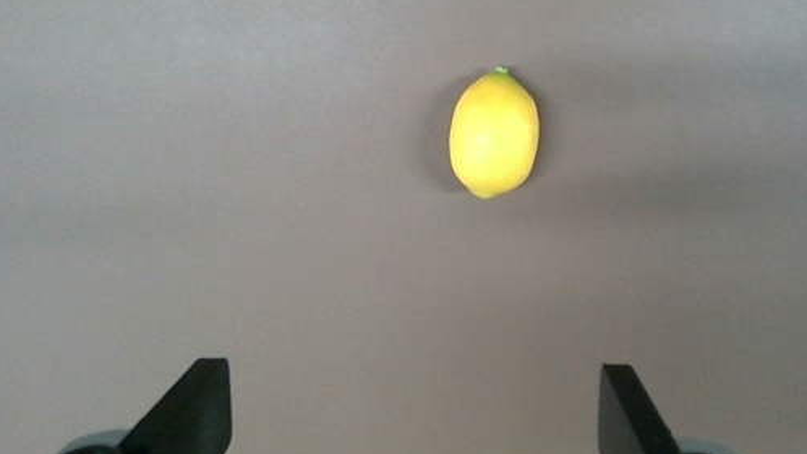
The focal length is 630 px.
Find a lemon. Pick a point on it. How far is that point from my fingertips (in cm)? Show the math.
Where the fingertips would meet: pixel (416, 395), depth ≈ 16.4 cm
Lemon: pixel (495, 127), depth ≈ 42.9 cm
Forward = object depth - fingertip depth = 42.9 - 16.4 = 26.5 cm
Right of the fingertips ≈ 3.7 cm
Down from the fingertips ≈ -8.3 cm
Straight-line distance = sqrt(forward^2 + right^2 + down^2) = sqrt(26.5^2 + 3.7^2 + (-8.3)^2) = 28.0 cm
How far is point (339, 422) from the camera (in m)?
0.53
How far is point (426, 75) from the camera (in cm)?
47.9
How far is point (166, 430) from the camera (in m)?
0.12
